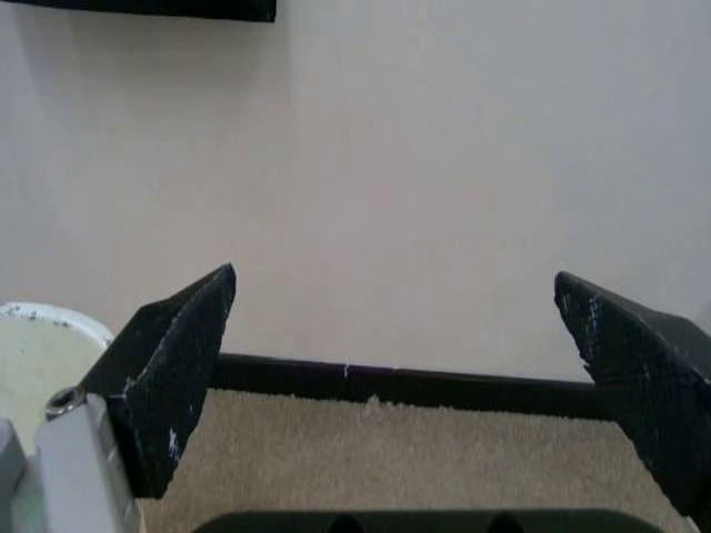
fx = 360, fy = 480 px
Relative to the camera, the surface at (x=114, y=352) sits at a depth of 77 mm.
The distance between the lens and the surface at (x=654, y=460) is 80 mm.
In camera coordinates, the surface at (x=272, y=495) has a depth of 472 mm.
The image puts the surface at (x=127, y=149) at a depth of 451 mm.
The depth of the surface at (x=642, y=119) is 416 mm.
